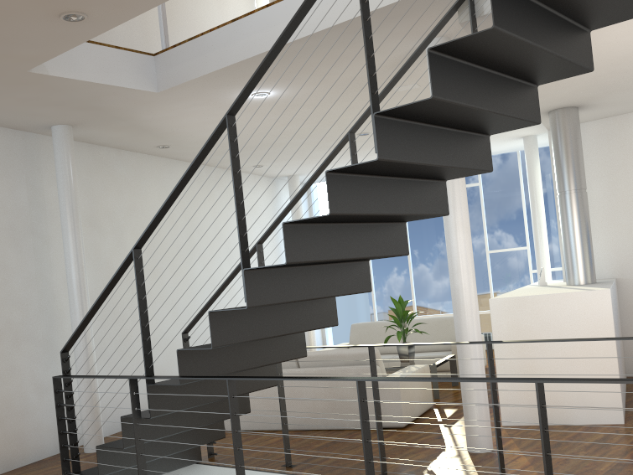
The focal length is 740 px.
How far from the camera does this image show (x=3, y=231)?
5231 millimetres

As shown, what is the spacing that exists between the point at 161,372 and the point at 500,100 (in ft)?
15.2

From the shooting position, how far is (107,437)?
586 cm

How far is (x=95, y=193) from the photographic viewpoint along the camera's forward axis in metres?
6.18

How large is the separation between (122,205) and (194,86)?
6.60 feet

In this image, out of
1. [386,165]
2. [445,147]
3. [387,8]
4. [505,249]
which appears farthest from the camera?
[505,249]

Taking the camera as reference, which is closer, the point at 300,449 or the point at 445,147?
the point at 445,147

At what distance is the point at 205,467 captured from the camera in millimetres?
4688

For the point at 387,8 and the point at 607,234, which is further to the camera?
the point at 607,234

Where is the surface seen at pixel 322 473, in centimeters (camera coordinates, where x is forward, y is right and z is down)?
(410, 3, 133)

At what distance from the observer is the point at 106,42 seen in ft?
21.6

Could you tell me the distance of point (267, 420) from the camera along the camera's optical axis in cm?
548

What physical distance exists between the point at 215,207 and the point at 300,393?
10.2ft

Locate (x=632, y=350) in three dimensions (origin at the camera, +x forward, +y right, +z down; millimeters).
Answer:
(6243, 2665, 955)

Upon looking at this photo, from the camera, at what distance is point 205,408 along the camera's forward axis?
4.16 metres

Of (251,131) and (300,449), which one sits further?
(251,131)

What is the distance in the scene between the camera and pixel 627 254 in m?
6.26

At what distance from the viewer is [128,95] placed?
489 centimetres

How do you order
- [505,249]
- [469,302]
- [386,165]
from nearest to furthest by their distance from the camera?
[386,165] → [469,302] → [505,249]

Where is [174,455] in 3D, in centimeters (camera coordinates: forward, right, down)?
(455, -88, 136)

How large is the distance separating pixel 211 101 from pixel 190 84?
50 cm

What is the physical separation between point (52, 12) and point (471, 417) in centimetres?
304

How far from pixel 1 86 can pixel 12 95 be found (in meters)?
0.19
